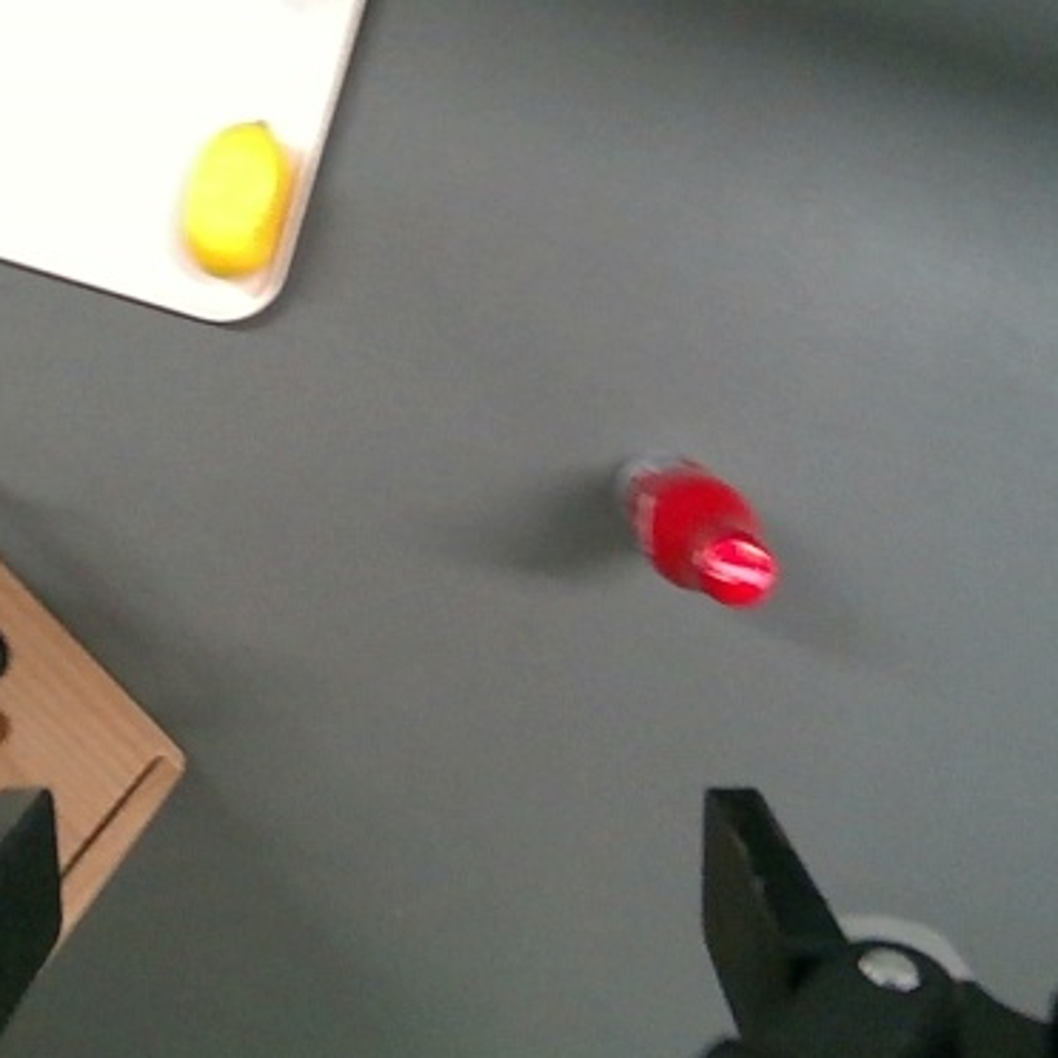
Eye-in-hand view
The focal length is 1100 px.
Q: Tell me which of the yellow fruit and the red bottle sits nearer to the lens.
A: The red bottle is nearer the lens.
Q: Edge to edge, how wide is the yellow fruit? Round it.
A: About 0.05 meters, judging by the image.
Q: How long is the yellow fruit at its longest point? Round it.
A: It's 0.08 meters long.
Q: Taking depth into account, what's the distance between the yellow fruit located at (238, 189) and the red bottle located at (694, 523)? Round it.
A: Somewhere around 0.28 meters.
